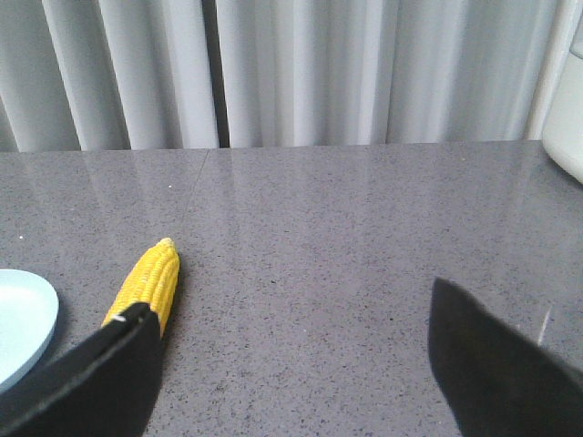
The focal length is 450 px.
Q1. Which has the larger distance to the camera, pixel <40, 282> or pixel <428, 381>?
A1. pixel <40, 282>

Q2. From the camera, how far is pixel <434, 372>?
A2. 115 millimeters

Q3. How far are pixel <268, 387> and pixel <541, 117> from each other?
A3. 664 millimeters

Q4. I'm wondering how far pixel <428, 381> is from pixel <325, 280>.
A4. 145 millimeters

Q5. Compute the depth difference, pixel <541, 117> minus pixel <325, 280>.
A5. 288 millimeters

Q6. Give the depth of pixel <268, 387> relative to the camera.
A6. 364 millimeters

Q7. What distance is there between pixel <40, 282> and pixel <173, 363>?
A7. 172 millimeters

